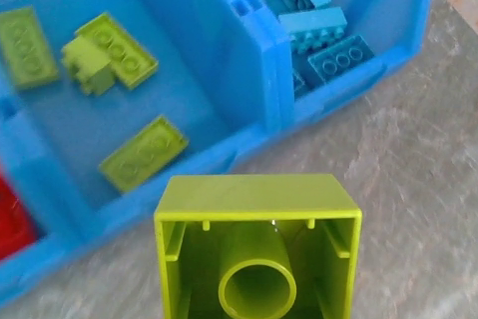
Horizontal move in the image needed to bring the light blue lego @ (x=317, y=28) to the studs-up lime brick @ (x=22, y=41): left.
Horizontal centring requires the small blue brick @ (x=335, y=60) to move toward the left.
